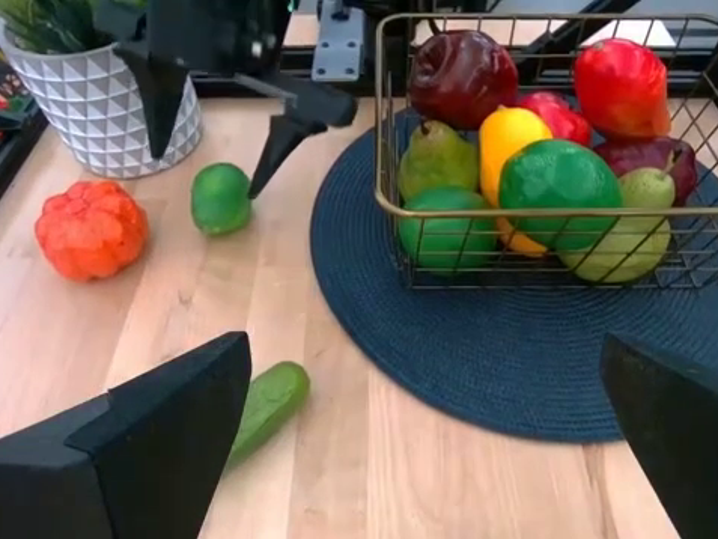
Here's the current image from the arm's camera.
Sweeping your eyes across from the right edge, would the rough green oval fruit at column 220, row 182 be seen before or after the midpoint? -> after
Turn this picture through a half turn: is the rough green oval fruit at column 220, row 182 then on the left or right of it? -> right
